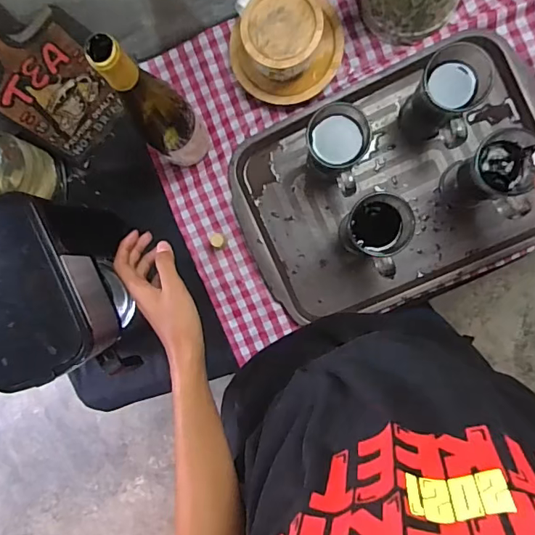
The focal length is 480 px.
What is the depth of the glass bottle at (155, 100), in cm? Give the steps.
Opposite edges: (100, 33), (198, 163)
Actual size ≈ 19.3 cm
Size in the image = √((198 - 100)² + (163 - 33)²) = 163 px
Depth = focal length · actual size / size in the image = 480 · 19.3 / 163 = 56.8 cm
